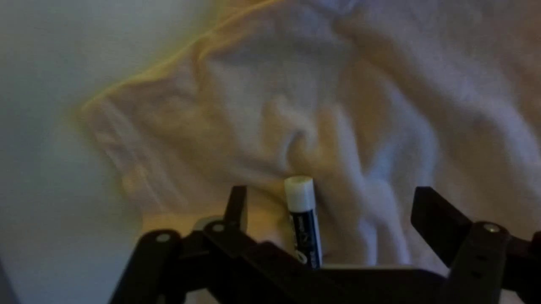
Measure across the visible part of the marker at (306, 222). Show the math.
True size ≈ 1.8 cm
Opposite edges: (292, 224), (317, 221)
Apparent size = sqrt((317 - 292)^2 + (224 - 221)^2) = 25 px
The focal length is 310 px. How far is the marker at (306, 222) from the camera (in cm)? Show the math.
Depth = focal length * true size / apparent size = 310 * 1.8 / 25 = 22.3 cm
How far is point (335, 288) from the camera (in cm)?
7.6
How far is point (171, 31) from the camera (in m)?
0.204
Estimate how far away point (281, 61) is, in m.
0.197
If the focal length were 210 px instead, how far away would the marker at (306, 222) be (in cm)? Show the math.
Depth = focal length * true size / apparent size = 210 * 1.8 / 25 = 15.1 cm
